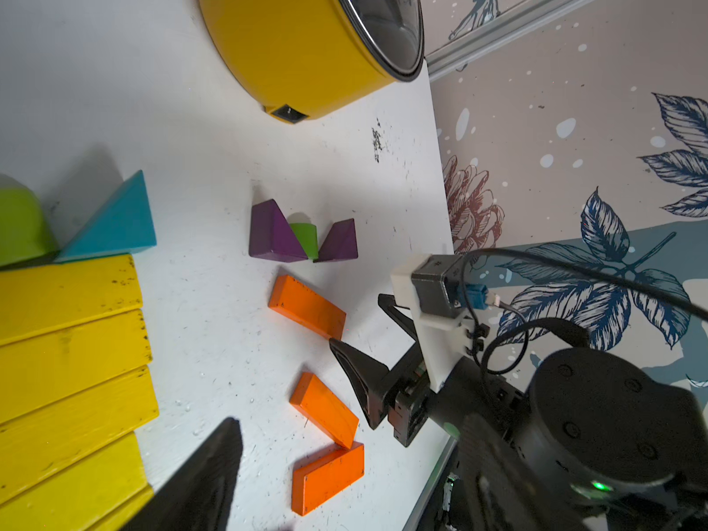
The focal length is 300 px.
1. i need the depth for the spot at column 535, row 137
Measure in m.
0.611
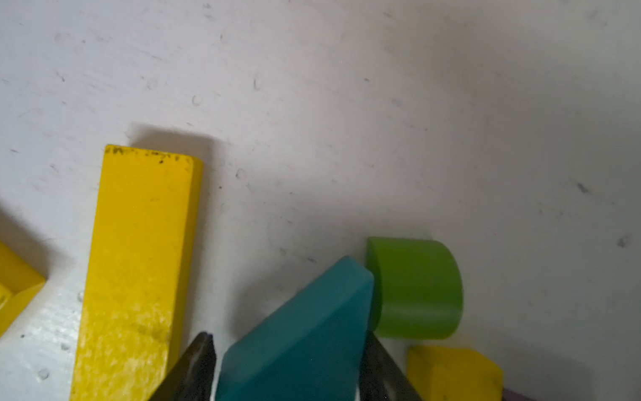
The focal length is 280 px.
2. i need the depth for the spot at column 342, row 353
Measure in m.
0.086
